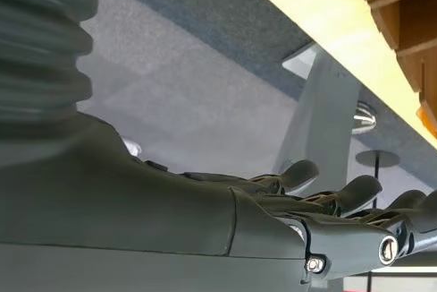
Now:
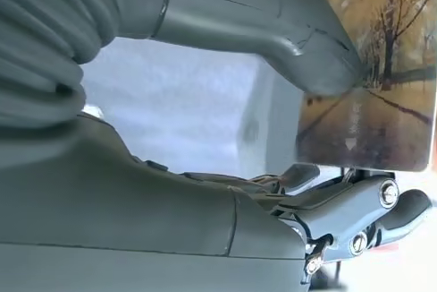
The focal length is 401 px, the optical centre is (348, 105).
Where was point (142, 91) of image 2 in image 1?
[180, 129]
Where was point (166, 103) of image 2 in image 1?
[202, 142]
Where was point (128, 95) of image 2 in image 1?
[166, 132]
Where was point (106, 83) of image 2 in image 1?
[148, 120]
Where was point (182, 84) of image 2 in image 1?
[219, 124]
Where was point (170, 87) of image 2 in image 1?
[207, 126]
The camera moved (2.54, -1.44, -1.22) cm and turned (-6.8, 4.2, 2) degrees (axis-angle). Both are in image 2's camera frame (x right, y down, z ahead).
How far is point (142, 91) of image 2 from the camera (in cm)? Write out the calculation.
Match in image 1: (180, 129)
Lens distortion: small
With the camera's turn undone = (180, 129) rotated by (6.8, -4.2, -2) degrees = (145, 88)
Disparity in x = 145 - 142 = 3 px, too small to triangulate
Depth: about 210.2 cm
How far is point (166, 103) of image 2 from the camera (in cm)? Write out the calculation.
Match in image 1: (202, 142)
Lens distortion: small
With the camera's turn undone = (202, 142) rotated by (6.8, -4.2, -2) degrees = (169, 100)
Disparity in x = 169 - 166 = 3 px, too small to triangulate
Depth: about 223.6 cm
